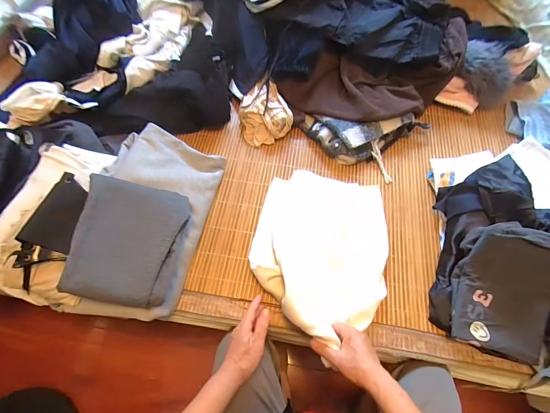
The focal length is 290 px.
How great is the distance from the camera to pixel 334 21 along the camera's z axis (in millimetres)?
800

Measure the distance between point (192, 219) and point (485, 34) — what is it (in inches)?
39.17

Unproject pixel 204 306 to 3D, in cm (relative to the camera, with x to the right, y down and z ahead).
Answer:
(-14.6, 20.7, 60.8)

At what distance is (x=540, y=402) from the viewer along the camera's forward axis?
0.853m

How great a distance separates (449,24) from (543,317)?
84.2 cm

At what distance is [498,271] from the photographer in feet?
1.863

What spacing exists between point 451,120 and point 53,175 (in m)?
1.017

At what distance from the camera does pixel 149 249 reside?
532 millimetres

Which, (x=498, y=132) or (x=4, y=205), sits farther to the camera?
(x=498, y=132)

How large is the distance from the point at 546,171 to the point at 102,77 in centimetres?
117.0

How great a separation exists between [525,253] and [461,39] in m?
0.643

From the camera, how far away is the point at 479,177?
632mm

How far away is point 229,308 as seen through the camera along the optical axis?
1.990 feet

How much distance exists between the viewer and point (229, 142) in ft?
2.652

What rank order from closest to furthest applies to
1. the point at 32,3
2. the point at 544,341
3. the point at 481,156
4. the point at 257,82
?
the point at 544,341 < the point at 481,156 < the point at 257,82 < the point at 32,3

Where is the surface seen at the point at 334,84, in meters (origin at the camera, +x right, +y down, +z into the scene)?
(0.168, -0.343, 0.828)

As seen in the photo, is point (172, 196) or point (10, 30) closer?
point (172, 196)

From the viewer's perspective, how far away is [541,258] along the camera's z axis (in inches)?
21.27

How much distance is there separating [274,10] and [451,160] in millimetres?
617

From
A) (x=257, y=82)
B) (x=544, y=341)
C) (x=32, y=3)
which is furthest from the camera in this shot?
(x=32, y=3)

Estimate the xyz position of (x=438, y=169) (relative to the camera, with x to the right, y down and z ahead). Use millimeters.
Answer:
(403, -92, 721)

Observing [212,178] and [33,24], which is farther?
[33,24]

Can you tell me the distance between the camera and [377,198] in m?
0.717
